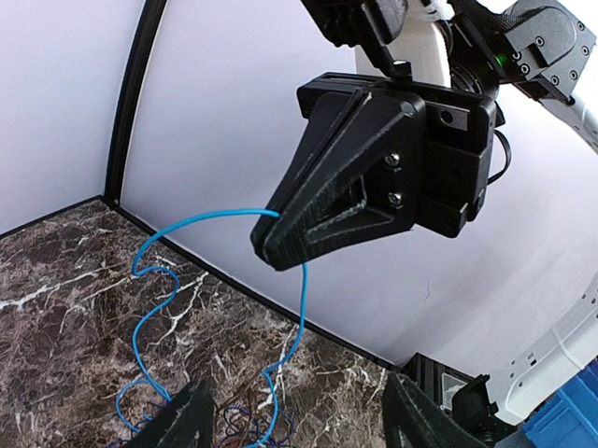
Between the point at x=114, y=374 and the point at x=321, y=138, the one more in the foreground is the point at x=321, y=138.
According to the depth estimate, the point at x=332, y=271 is 54 centimetres from the camera.
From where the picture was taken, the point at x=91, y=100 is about 49 centimetres away.
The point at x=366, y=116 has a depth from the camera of 12 centimetres.
